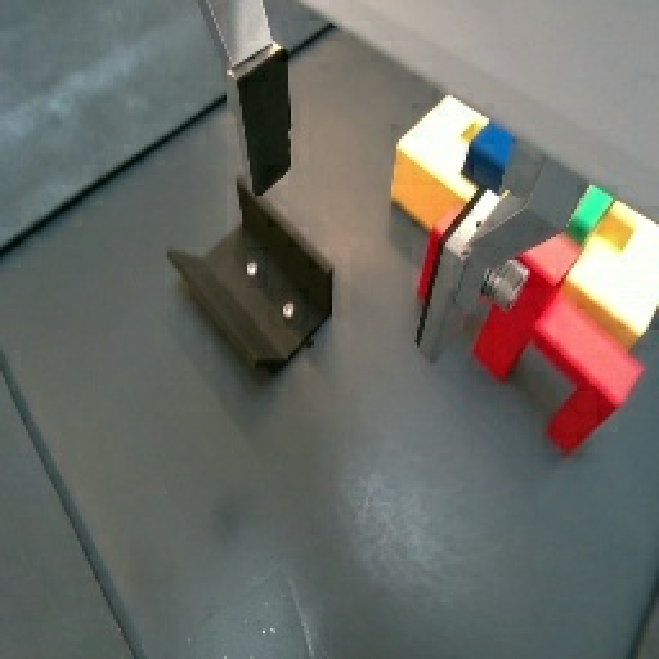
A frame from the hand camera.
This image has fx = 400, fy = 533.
The fixture at [258, 284] or point [444, 639], farther from camera? It's the fixture at [258, 284].
What's the distance from my viewpoint to the point at [361, 444]? No need to be exact. It's 31 centimetres away.
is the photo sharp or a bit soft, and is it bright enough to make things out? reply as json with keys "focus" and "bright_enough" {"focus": "a bit soft", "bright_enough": true}
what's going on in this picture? a robot gripper's two fingers are over a dark grey surface, with a black angled bracket held down by two screws on one side and a cluster of red, yellow, blue and green blocky pieces on the other.
